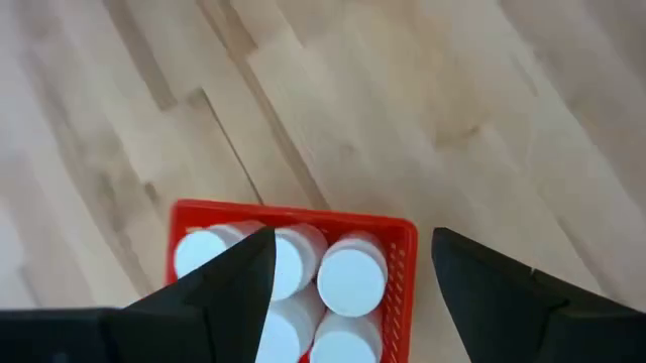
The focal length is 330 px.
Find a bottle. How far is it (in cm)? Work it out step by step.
Position in the image: (353, 271)
Endpoints: (318, 274), (387, 274)
Span in the image = 387 - 318 = 69 px
Actual span ≈ 3.5 cm
Distance from the camera = focal length · actual span / span in the image = 330 · 3.5 / 69 = 16.7 cm
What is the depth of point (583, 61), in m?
0.22
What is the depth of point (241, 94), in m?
0.26
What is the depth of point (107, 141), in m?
0.28
